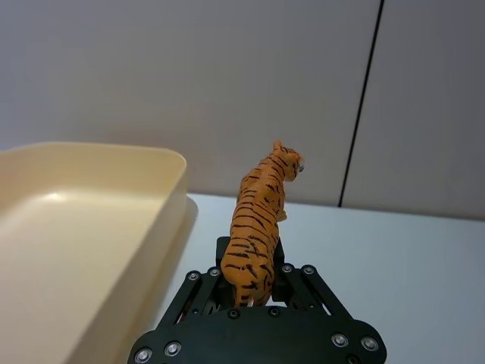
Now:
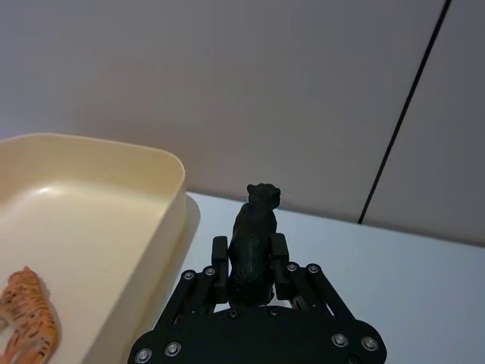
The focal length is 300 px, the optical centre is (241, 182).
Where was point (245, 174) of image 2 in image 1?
[235, 171]
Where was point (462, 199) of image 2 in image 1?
[419, 173]
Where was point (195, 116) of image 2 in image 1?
[191, 118]
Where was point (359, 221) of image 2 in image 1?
[339, 205]
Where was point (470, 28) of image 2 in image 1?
[396, 29]
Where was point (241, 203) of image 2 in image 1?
[235, 199]
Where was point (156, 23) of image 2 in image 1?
[160, 39]
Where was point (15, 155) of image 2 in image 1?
[21, 164]
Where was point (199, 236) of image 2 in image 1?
[198, 226]
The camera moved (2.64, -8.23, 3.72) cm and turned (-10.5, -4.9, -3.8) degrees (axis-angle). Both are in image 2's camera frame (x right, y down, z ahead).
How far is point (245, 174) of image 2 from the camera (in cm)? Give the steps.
Same point in image 1: (235, 171)
Lens distortion: small
With the camera's turn undone = (235, 171) rotated by (10.5, 4.9, 3.8) degrees = (264, 115)
Shift in y = 115 - 174 = -59 px
Pixels from centre = 115 - 182 = -67 px
Depth = (focal length × move down - pixels from centre × move ahead) / shift = (300 × (-8.23) - (-67) × 3.72) / (-59) = (-2469 - (-249.24)) / (-59) = -2219.76 / (-59) = 37.6 cm
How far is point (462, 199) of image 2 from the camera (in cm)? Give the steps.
Same point in image 1: (419, 173)
Lens distortion: small
With the camera's turn undone = (419, 173) rotated by (10.5, 4.9, 3.8) degrees = (462, 129)
Shift in y = 129 - 199 = -70 px
Pixels from centre = 129 - 182 = -53 px
Depth = (focal length × move down - pixels from centre × move ahead) / shift = (300 × (-8.23) - (-53) × 3.72) / (-70) = (-2469 - (-197.16)) / (-70) = -2271.84 / (-70) = 32.5 cm
